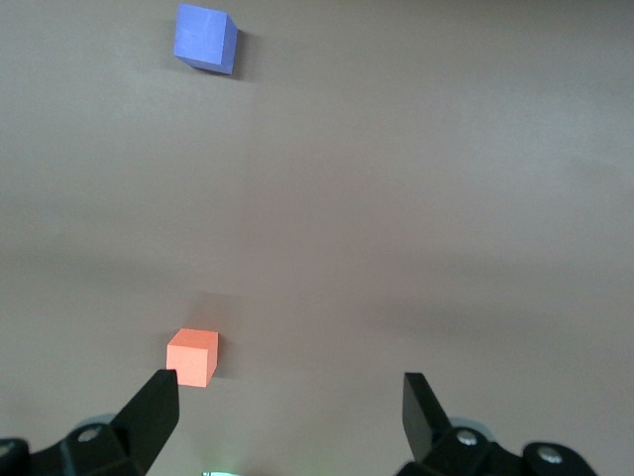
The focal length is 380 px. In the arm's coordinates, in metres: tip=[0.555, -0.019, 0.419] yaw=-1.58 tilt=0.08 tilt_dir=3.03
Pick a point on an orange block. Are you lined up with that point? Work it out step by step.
Orange block: pixel (192, 349)
Spot straight below the gripper: (311, 224)
Error right in the picture ≈ -0.177 m
Error up in the picture ≈ -0.174 m
Picture right, in the arm's axes = (cos(yaw), sin(yaw)) = (cos(-1.58), sin(-1.58)) = (-0.009, -1.000)
Picture up, in the arm's axes = (-sin(yaw), cos(yaw)) = (1.000, -0.009)
Move = error right × picture right + error up × picture up = -0.177 × (-0.009, -1.000) + (-0.174) × (1.000, -0.009) = (-0.172, 0.179) m
New position = tip + move = (0.555, -0.019) + (-0.172, 0.179) = (0.383, 0.160) m
Distance to move = √((-0.172)² + 0.179²) = 0.248 m
Lined up (within 0.02 m)? 0.248 ≥ 0.02, so no
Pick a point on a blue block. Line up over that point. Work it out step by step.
Blue block: pixel (205, 40)
Spot straight below the gripper: (311, 224)
Error right in the picture ≈ -0.124 m
Error up in the picture ≈ 0.242 m
Picture right, in the arm's axes = (cos(yaw), sin(yaw)) = (cos(-1.58), sin(-1.58)) = (-0.009, -1.000)
Picture up, in the arm's axes = (-sin(yaw), cos(yaw)) = (1.000, -0.009)
Move = error right × picture right + error up × picture up = -0.124 × (-0.009, -1.000) + 0.242 × (1.000, -0.009) = (0.243, 0.122) m
New position = tip + move = (0.555, -0.019) + (0.243, 0.122) = (0.798, 0.103) m
Distance to move = √(0.243² + 0.122²) = 0.272 m
Lined up before moving (within 0.02 m)? 0.272 ≥ 0.02, so no
